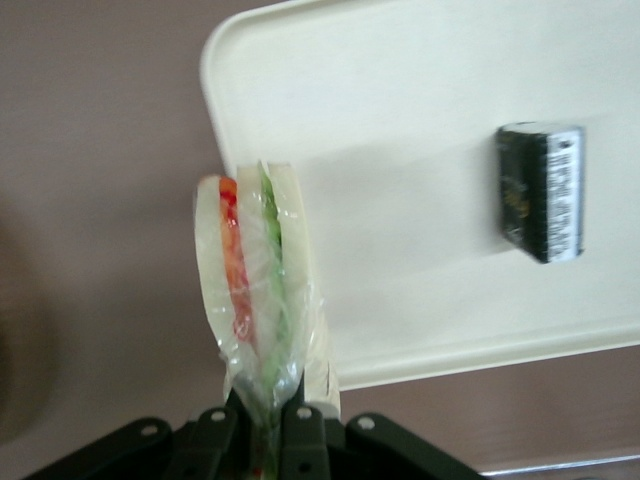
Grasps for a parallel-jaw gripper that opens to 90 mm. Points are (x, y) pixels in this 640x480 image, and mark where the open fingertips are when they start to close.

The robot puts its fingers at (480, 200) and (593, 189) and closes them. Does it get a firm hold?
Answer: Yes

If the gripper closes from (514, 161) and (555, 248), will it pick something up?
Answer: No

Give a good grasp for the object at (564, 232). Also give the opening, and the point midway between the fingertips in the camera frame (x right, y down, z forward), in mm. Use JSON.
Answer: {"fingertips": [[476, 209], [598, 173]], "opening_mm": 75, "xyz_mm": [132, -33, 240]}

